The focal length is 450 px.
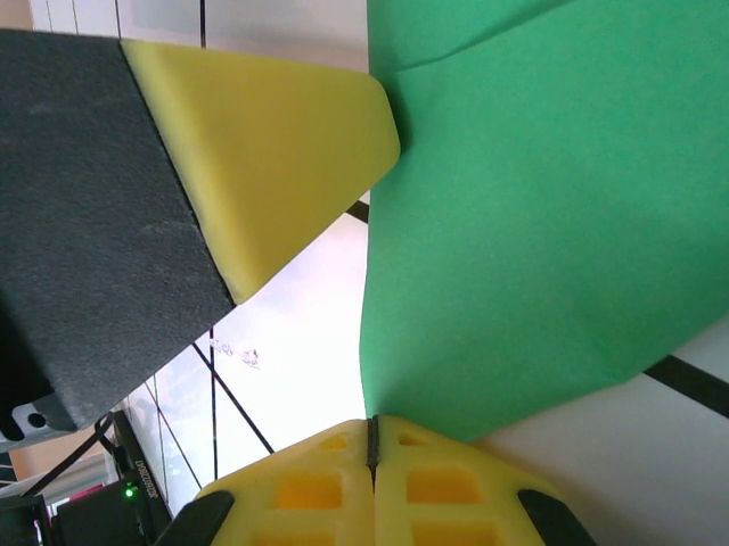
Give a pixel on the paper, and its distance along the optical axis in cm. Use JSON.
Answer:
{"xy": [535, 229], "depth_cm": 6.4}

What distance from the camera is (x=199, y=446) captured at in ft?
0.779

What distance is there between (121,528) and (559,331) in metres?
0.411

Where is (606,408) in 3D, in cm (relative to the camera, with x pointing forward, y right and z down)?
(6.1, 3.3, 1.8)

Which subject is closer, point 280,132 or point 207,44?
point 280,132

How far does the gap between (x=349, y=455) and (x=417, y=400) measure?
0.068ft

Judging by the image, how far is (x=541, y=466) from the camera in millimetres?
72

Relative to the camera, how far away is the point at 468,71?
6.7cm

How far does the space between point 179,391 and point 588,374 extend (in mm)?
236

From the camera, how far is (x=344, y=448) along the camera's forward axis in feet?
0.253

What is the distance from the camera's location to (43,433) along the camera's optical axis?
7.5cm

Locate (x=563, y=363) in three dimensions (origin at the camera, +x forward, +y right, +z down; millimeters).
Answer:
(65, 29, 12)

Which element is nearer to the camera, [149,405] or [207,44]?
[207,44]

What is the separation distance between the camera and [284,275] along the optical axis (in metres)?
0.126

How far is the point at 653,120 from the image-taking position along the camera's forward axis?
0.050 metres

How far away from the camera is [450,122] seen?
0.071 metres

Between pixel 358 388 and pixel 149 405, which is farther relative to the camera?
pixel 149 405
